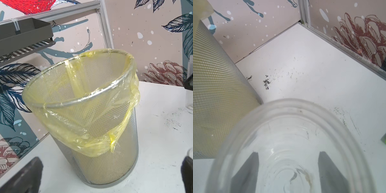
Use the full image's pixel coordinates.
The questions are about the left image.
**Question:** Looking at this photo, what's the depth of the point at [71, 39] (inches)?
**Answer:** 27.3 in.

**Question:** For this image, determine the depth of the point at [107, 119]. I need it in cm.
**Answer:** 27.3 cm.

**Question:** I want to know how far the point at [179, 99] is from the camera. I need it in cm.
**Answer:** 57.2 cm.

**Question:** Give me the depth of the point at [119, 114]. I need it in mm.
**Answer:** 281 mm.

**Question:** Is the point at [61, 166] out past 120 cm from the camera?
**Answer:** No.

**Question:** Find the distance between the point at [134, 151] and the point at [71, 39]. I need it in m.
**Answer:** 0.556 m.

